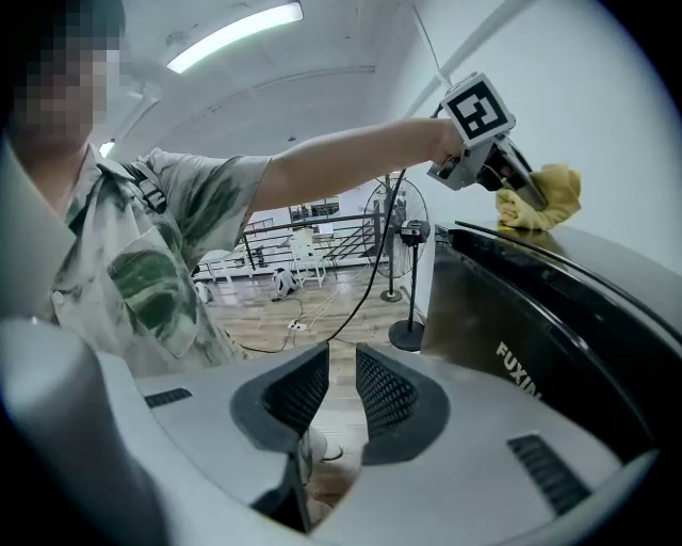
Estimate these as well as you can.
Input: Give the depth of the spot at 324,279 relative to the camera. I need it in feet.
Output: 9.3
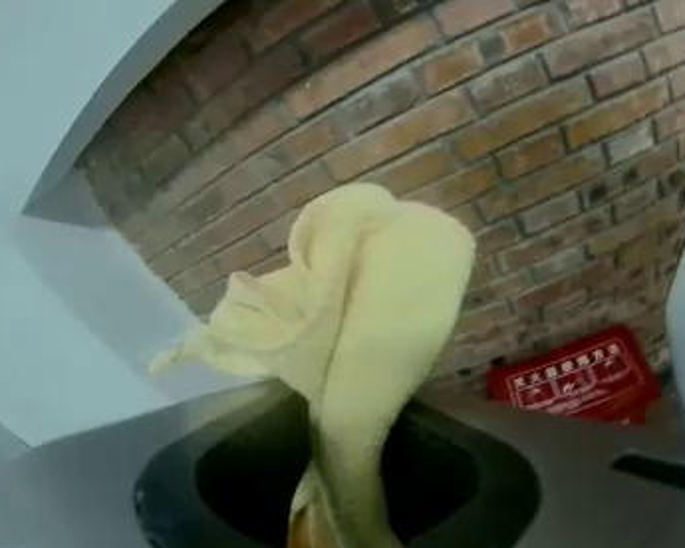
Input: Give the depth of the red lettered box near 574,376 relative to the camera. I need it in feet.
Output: 2.0
